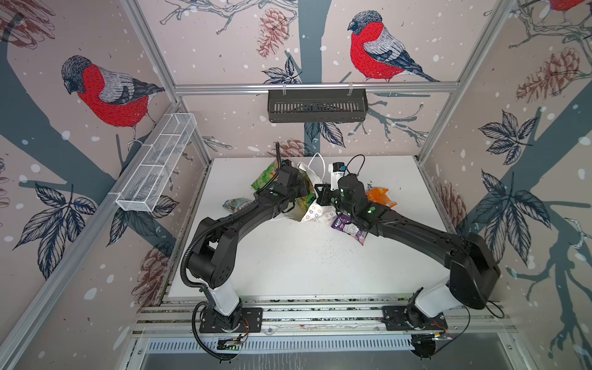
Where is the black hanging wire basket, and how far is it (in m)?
(284, 107), 0.948 m
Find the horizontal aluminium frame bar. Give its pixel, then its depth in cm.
(278, 87), 94.5 cm
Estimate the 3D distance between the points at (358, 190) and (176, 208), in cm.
81.6
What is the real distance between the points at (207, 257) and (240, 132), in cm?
78.9
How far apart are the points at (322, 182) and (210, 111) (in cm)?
65.3
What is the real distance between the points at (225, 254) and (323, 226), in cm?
56.2
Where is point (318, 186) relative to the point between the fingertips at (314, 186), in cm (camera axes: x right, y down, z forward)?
1.3, -0.2, -2.7
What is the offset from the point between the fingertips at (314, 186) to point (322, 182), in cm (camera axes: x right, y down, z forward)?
2.7, -1.4, -2.3
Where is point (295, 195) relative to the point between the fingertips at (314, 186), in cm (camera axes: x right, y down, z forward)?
-6.7, 3.0, -3.1
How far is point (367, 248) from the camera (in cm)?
90.7
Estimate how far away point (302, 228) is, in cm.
96.5
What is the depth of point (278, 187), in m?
0.710
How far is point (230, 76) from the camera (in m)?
0.928
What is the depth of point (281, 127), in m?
1.129
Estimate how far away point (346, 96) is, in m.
0.948
